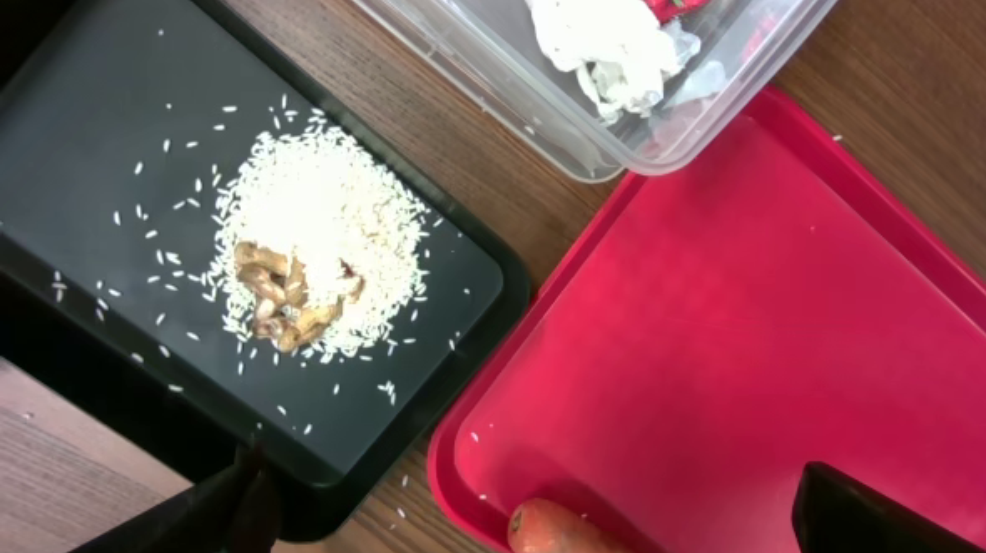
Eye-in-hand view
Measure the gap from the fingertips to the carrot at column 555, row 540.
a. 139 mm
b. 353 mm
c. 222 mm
c
